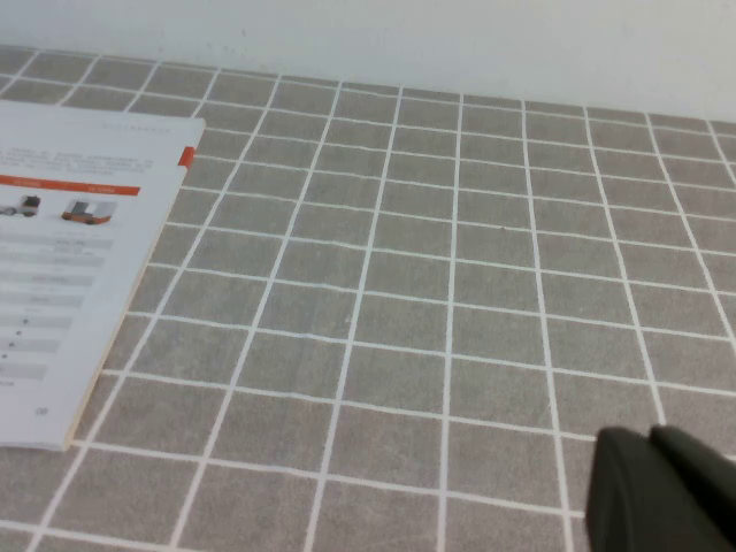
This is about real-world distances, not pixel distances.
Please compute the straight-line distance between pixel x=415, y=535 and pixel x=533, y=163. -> I get 30.2cm.
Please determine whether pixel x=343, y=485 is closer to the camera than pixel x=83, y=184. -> yes
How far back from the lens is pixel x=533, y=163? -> Pixel x=533, y=163 sits about 48.5cm away.
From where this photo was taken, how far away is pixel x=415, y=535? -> Approximately 26.3cm.
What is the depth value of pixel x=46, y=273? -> Somewhere near 35.6cm.
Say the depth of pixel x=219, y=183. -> The camera is 43.5cm from pixel x=219, y=183.
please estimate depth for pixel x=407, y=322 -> It's roughly 35.1cm from the lens.
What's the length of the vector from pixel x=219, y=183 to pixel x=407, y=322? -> Around 16.3cm.
